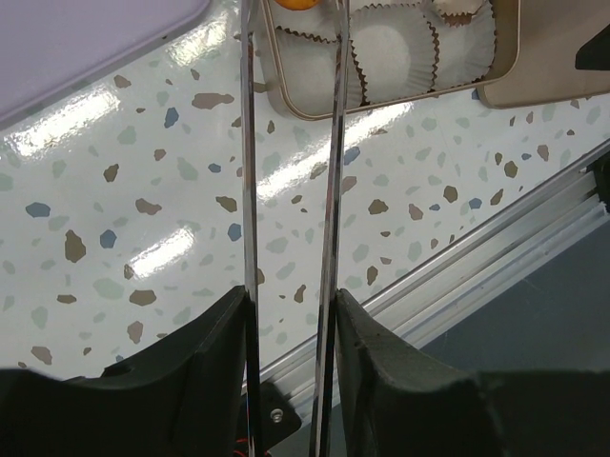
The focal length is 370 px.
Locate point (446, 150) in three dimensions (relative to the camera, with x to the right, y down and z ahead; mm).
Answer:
(127, -76, 349)

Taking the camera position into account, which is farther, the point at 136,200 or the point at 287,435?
the point at 287,435

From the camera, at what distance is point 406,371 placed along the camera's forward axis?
0.227ft

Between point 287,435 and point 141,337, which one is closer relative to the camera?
point 141,337

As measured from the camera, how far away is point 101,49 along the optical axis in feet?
0.831

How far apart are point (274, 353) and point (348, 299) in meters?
0.268

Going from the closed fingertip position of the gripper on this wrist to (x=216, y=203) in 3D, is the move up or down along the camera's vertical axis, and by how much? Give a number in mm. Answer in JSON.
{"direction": "up", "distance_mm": 48}

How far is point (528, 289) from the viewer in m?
0.425

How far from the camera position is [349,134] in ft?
1.048

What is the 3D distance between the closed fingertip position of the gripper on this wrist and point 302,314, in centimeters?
22.2

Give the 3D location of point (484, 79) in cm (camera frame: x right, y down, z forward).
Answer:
(14.2, -12.4, 30.1)

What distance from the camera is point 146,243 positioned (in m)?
0.303

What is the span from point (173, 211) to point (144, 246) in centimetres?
3.8

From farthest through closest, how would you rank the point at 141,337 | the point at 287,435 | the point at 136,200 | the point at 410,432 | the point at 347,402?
the point at 287,435
the point at 141,337
the point at 136,200
the point at 347,402
the point at 410,432

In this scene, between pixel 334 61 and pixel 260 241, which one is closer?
pixel 334 61

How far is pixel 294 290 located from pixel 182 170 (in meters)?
0.147

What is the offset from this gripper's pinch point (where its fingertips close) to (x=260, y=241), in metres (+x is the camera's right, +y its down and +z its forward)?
(-0.036, -0.016, 0.180)

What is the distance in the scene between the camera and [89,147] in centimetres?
27.2

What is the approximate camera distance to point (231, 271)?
33.0 centimetres

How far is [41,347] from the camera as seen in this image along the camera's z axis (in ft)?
1.005

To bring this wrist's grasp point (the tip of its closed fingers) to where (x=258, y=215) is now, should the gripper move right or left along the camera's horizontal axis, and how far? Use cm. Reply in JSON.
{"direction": "left", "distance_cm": 3.7}

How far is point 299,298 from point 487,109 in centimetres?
25.2

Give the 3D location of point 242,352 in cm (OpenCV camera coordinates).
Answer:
(-2.3, 4.1, 12.6)

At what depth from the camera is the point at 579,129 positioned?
382 mm

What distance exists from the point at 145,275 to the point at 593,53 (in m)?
0.375

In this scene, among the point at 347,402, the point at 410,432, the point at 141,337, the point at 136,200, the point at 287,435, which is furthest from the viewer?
the point at 287,435

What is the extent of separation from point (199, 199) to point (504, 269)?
0.330 meters
